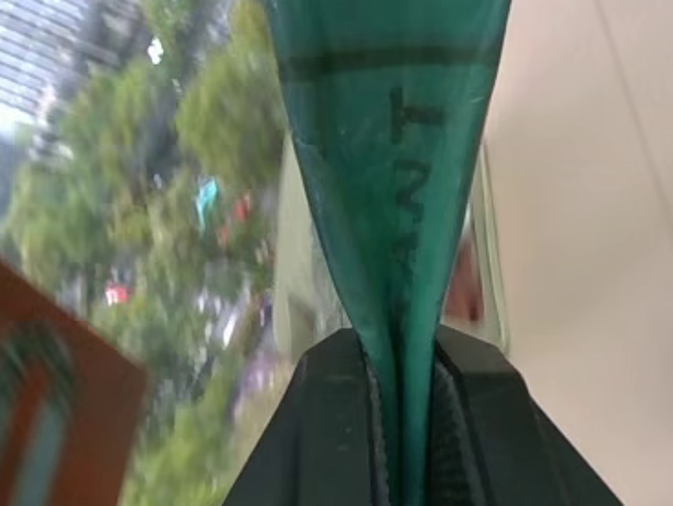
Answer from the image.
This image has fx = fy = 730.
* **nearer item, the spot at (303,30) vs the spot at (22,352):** spot at (303,30)
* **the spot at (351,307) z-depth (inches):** 3
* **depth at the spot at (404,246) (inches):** 3
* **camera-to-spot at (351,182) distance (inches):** 3
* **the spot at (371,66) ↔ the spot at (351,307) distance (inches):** 1
